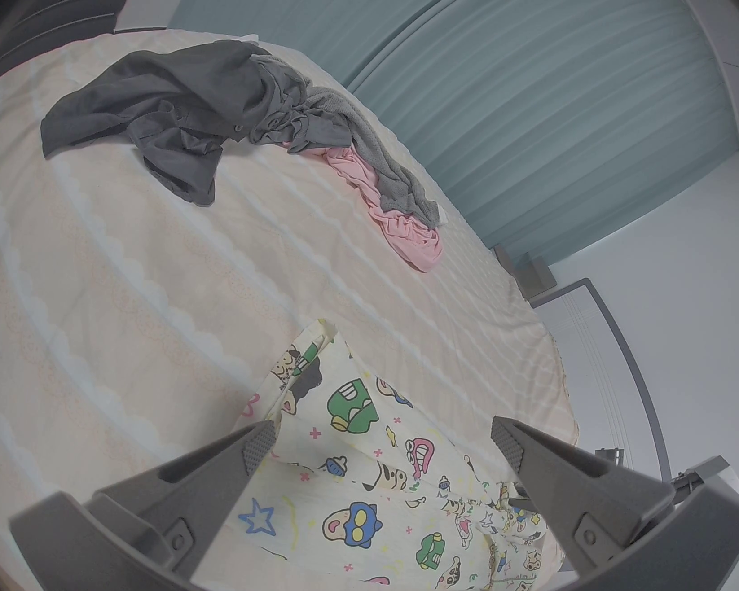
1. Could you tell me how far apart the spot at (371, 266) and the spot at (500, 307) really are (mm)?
657 mm or so.
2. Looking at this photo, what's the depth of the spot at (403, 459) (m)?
That's 0.198 m.
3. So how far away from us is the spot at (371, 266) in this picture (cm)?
The depth is 34.5 cm.
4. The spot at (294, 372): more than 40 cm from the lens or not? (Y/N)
N.
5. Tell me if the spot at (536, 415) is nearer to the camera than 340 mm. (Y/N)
N.
